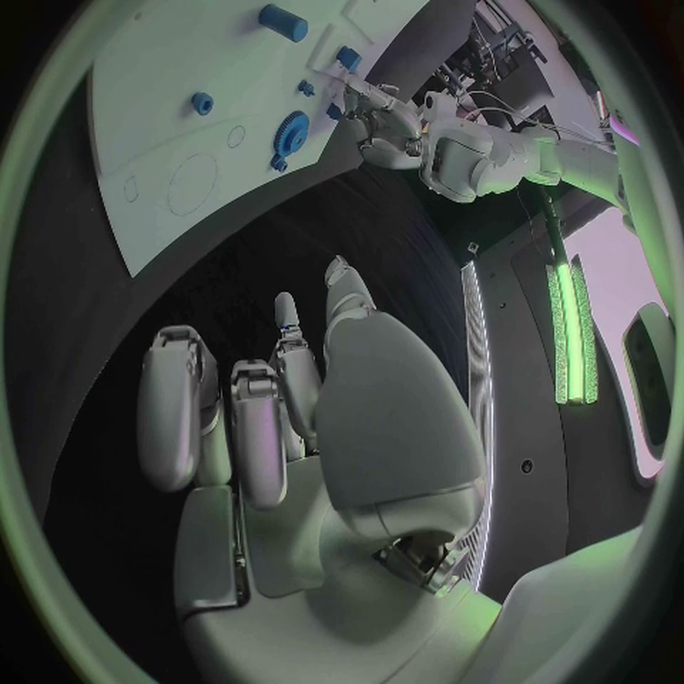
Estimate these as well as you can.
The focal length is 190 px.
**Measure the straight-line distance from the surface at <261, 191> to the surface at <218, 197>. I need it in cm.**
12.0

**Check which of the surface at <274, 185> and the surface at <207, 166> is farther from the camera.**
surface at <274, 185>

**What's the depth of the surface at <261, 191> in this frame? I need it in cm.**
29.3

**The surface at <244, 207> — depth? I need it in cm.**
28.2

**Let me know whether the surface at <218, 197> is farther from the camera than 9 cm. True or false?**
true

